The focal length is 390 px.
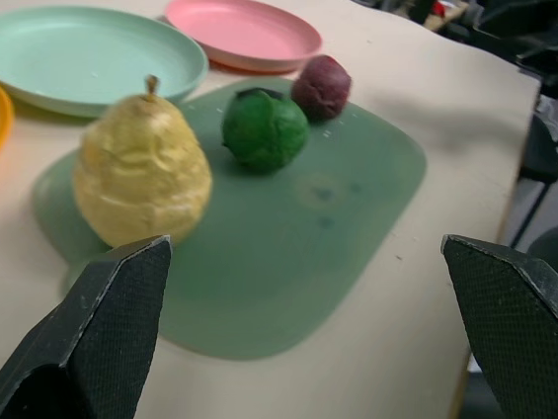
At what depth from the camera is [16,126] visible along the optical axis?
10.87 inches

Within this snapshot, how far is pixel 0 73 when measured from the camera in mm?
303

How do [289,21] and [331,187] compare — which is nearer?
[331,187]

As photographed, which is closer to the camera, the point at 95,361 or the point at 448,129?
the point at 95,361

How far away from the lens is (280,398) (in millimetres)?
179

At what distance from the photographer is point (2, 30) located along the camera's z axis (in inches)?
13.27

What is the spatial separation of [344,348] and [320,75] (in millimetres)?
232

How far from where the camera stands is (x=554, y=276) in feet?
0.23

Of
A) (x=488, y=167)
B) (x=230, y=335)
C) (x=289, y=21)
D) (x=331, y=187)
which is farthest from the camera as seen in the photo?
(x=289, y=21)

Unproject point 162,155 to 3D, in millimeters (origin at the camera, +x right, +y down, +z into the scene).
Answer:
(-53, -24, 176)

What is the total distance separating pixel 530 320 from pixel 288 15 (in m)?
0.54

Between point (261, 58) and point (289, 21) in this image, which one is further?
point (289, 21)

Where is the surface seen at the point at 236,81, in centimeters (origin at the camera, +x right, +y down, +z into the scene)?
(-4.4, -13.1, 40.0)

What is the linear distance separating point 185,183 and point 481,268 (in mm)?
137

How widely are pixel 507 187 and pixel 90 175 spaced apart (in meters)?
0.35

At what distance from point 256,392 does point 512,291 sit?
13.7cm

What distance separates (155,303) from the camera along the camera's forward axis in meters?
0.09

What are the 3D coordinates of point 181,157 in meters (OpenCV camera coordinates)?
(-0.046, -0.024, 0.183)

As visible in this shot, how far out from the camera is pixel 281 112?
0.26 metres

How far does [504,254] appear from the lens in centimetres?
8.0

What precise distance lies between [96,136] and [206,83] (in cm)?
22.7

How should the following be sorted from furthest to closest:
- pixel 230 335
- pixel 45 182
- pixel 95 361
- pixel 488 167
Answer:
pixel 488 167 → pixel 45 182 → pixel 230 335 → pixel 95 361

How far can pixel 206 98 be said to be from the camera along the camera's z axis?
1.182ft
